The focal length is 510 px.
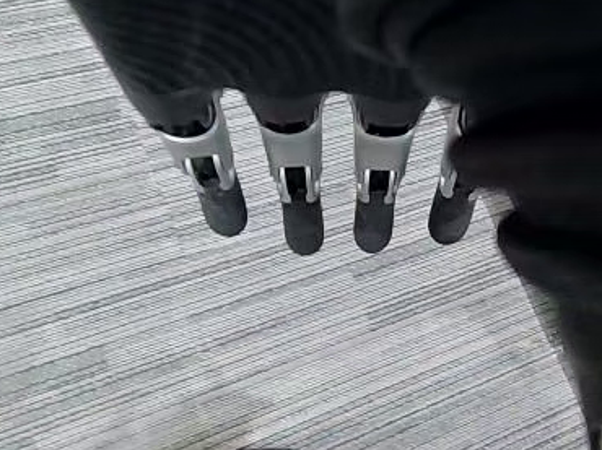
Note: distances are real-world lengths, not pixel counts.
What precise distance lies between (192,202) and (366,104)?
19.20 inches

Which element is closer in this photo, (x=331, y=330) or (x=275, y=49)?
(x=275, y=49)

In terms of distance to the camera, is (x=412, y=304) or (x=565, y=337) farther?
(x=412, y=304)

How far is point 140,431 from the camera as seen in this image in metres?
0.499

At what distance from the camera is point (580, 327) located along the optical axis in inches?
2.57

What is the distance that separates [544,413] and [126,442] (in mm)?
452

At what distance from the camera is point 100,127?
60.2cm

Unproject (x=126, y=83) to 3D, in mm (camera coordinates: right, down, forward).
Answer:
(-30, -24, 97)

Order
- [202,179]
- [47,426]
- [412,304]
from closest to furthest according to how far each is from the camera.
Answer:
[202,179] → [47,426] → [412,304]

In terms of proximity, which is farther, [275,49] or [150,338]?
[150,338]

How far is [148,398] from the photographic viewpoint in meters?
0.510

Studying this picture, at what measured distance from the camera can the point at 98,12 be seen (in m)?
0.078

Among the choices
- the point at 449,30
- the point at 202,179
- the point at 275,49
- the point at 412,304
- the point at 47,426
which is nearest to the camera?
the point at 449,30

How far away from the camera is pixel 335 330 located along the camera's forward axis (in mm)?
551

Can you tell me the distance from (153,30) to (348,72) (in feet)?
0.095

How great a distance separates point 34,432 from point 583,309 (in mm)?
554

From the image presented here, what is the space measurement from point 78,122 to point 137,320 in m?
0.230

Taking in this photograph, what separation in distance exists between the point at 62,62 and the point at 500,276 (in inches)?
21.91

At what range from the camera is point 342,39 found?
76 mm

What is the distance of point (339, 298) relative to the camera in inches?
22.26

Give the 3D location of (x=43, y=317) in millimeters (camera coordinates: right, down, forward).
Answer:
(-258, 95, 525)

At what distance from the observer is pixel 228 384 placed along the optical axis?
1.706 feet

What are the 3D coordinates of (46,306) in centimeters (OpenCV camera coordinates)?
(-25.6, 8.4, 52.8)
